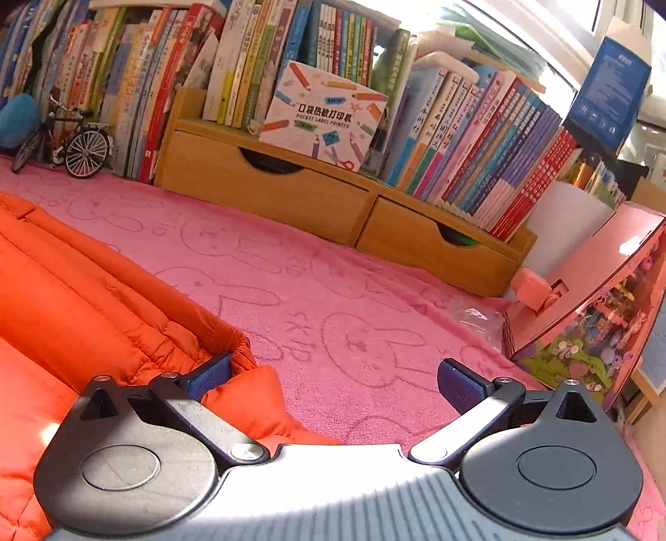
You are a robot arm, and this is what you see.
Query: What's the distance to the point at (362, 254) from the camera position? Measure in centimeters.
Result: 35.4 centimeters.
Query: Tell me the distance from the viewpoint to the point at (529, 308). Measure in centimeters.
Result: 31.7 centimeters.
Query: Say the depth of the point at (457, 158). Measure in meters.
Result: 0.346 meters.
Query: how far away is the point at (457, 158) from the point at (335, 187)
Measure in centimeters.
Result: 16.1 centimeters.
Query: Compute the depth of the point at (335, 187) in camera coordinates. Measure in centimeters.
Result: 32.4 centimeters.
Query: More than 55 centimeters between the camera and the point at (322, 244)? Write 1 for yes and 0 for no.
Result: 0
